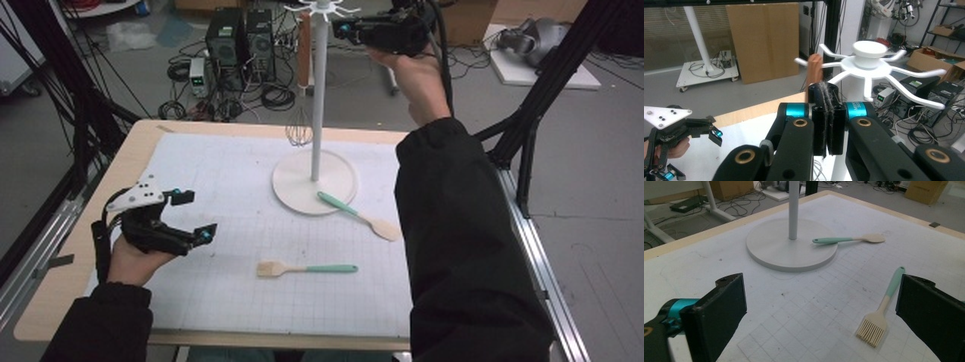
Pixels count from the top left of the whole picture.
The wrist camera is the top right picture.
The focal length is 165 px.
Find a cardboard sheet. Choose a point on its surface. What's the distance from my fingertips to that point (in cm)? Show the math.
Where the fingertips would meet: pixel (817, 99), depth ≈ 11.2 cm
Cardboard sheet: pixel (763, 40), depth ≈ 181.8 cm
Ahead = object depth − fingertip depth = 181.8 − 11.2 = 170.6 cm
Right of the fingertips ≈ -46.7 cm
Down from the fingertips ≈ -55.9 cm
Distance = √(ahead² + right² + down²) = √(170.6² + (-46.7)² + (-55.9)²) = 185.5 cm
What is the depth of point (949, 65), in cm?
192.7
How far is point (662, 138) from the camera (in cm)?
34.0
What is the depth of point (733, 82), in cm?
202.9
